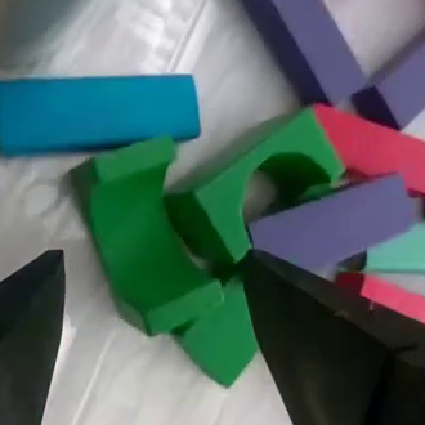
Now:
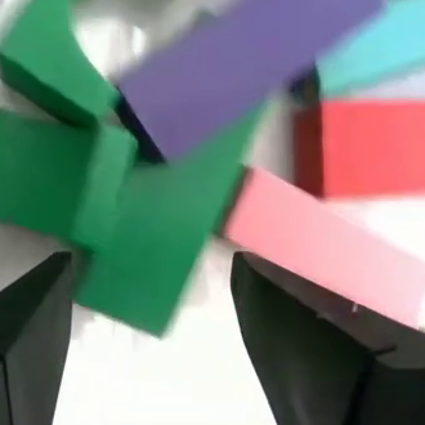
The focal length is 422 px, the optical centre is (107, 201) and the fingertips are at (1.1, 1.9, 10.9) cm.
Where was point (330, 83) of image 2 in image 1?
[372, 264]
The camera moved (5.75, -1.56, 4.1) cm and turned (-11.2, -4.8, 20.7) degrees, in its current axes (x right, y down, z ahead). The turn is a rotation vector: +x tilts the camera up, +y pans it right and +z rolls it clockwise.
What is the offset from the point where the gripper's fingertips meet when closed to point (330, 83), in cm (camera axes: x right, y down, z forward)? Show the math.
Same point in image 1: (372, 264)
Lens distortion: small
With the camera's turn undone = (372, 264) rotated by (11.2, 4.8, -20.7) degrees = (418, 73)
Parallax in x = 418 - 330 = 88 px
Pixels from centre = 418 - 107 = 311 px
Depth = (focal length * move right - pixels from centre * move ahead) / parallax = (422 * 5.75 - 311 * 4.1) / 88 = (2426.5 - 1275.1) / 88 = 1151.4 / 88 = 13.1 cm
Right of the camera = (x - centre x) * depth / focal length = (330 - 107) * 13.1 / 422 = 6.9 cm
Down from the camera = (y - centre y) * depth / focal length = (83 - 201) * 13.1 / 422 = -3.7 cm
From the fingertips = (right, down, depth) - fingertips = (6.9, -3.7, 13.1) - (1.1, 1.9, 10.9) = (5.8, -5.6, 2.2) cm
Between the fingers? no
